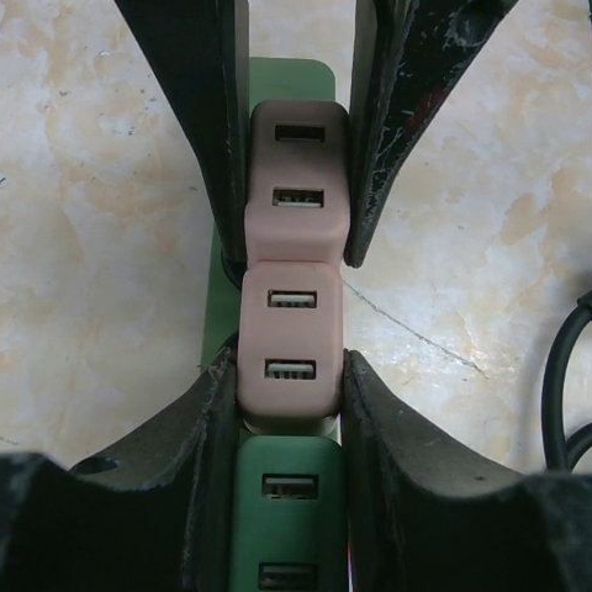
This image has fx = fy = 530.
Query: At what distance from the camera does the green power strip seen at 287,518 appear, in cm?
Result: 11.2
